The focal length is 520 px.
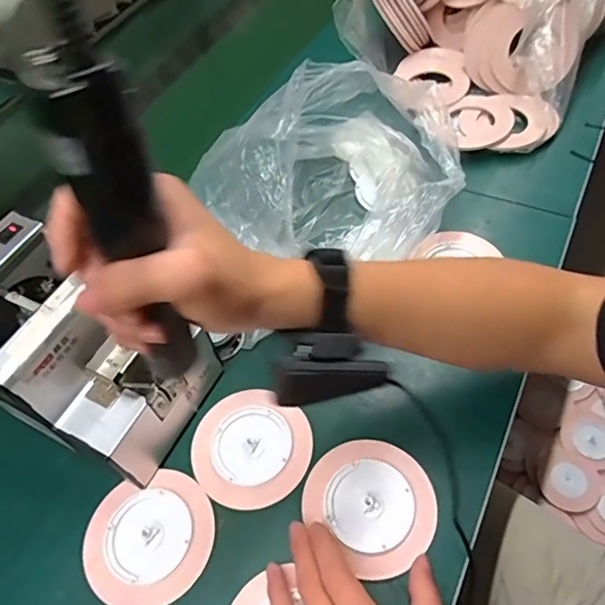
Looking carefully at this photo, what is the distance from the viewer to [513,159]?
60.7cm

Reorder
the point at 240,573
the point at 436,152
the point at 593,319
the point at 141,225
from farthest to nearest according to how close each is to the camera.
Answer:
the point at 436,152 → the point at 240,573 → the point at 593,319 → the point at 141,225

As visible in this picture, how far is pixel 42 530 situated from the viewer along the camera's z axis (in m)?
0.427

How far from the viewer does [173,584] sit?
387mm

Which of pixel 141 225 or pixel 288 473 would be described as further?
pixel 288 473

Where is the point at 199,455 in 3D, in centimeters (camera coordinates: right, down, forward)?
(-8.8, 13.0, 44.1)

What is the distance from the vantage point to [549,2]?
62.2 centimetres

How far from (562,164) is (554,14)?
189 millimetres

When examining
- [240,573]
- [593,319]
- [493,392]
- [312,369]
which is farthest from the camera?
[493,392]

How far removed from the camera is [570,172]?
59.3 cm

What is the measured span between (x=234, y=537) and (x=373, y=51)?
23.56 inches

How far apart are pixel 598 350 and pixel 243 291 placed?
9.16 inches

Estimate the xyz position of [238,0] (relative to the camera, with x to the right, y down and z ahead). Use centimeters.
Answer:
(-15.0, -70.5, 120.4)

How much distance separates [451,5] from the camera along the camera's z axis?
729 mm

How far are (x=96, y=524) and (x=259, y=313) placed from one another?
0.251 metres

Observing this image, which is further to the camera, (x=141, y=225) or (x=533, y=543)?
(x=533, y=543)

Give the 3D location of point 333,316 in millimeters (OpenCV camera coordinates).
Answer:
(18, 8, 312)

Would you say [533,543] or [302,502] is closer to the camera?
[302,502]

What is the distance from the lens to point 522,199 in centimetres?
57.2

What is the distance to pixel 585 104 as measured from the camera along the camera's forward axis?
25.93 inches

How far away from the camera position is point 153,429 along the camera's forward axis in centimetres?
45.1

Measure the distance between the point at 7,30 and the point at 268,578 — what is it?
86.3 centimetres

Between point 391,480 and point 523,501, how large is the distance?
10.21 inches
